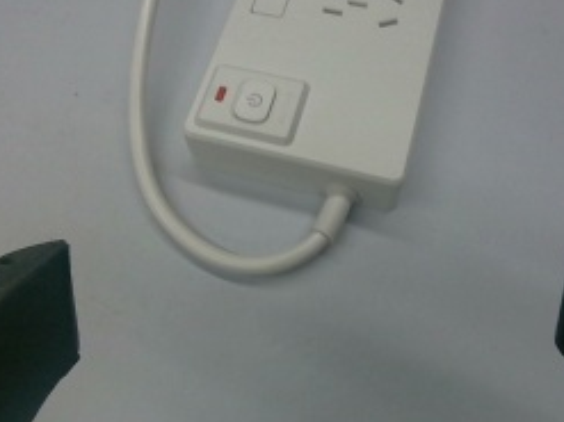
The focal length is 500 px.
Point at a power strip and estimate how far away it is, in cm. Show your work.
Location: (300, 122)
Edges: (222, 35), (422, 82)
Size in pixels = √((422 - 222)² + (82 - 35)²) = 205 px
Actual size ≈ 8.2 cm
Depth = focal length · actual size / size in pixels = 500 · 8.2 / 205 = 20.0 cm
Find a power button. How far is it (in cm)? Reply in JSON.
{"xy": [256, 94], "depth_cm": 18.9}
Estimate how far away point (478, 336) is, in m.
0.179
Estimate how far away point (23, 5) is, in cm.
25.0
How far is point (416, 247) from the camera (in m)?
0.192
